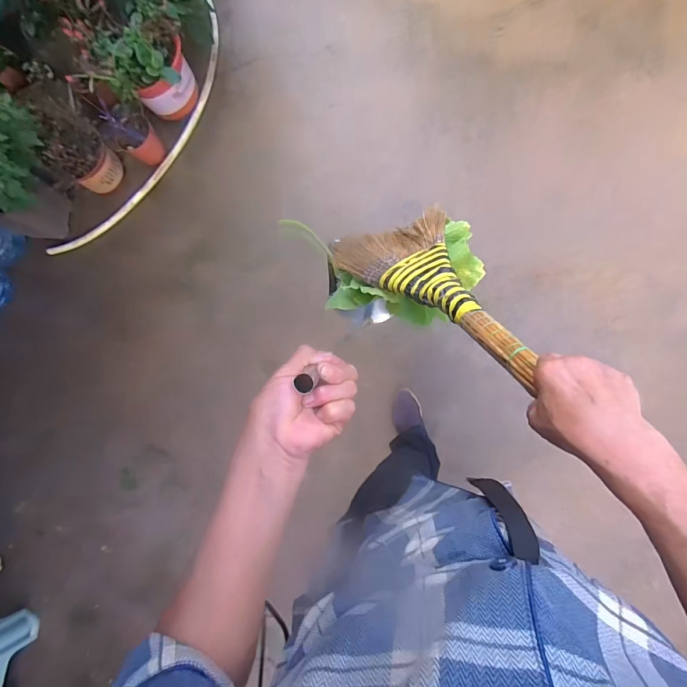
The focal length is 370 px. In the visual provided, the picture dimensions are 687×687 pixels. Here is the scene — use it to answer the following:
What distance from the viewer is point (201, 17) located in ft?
4.977

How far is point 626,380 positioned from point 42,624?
2.151 meters

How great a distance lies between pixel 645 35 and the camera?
1507mm

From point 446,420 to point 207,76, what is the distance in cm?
181.6

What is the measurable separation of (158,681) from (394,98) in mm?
1931

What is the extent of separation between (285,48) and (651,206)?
1.590m

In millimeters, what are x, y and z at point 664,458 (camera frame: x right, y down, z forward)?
(254, 92, 298)

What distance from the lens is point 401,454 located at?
3.601ft

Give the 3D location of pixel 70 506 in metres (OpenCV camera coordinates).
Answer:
(-1.125, 0.672, 1.457)

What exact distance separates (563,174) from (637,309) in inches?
22.16

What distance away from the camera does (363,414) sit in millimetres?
1405

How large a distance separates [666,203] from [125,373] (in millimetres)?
2268

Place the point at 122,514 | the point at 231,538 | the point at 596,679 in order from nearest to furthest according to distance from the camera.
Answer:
the point at 596,679 < the point at 231,538 < the point at 122,514

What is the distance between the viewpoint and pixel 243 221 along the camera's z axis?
1.543 meters

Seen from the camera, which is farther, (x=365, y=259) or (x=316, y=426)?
(x=365, y=259)

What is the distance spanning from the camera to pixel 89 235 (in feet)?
5.386

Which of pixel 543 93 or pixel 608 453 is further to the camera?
pixel 543 93

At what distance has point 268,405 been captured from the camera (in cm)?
32.2

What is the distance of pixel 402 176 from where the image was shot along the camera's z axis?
154.0cm

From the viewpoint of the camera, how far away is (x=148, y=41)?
1.349 m

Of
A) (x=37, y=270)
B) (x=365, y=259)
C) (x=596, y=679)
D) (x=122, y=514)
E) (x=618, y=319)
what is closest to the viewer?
(x=596, y=679)

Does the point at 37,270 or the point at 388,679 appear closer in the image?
the point at 388,679

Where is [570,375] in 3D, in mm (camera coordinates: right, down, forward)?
(217, 31, 359)
